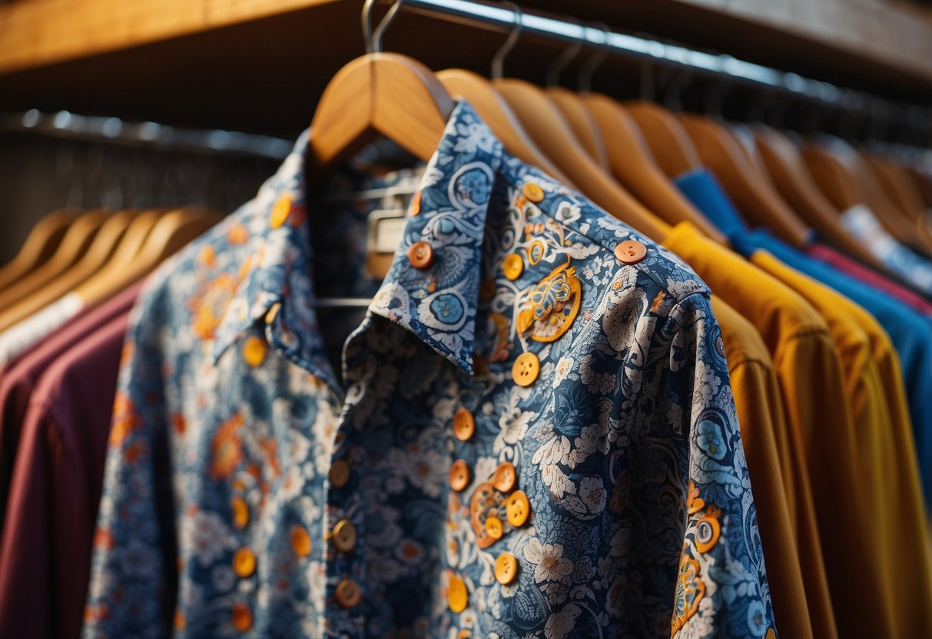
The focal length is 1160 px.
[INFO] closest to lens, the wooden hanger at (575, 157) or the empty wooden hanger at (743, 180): the wooden hanger
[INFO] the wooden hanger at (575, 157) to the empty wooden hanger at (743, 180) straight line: 10.0 inches
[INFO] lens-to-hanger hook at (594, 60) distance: 47.8 inches
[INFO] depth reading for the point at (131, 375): 44.2 inches
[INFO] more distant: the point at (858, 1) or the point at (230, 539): the point at (858, 1)
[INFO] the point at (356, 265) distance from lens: 44.0 inches
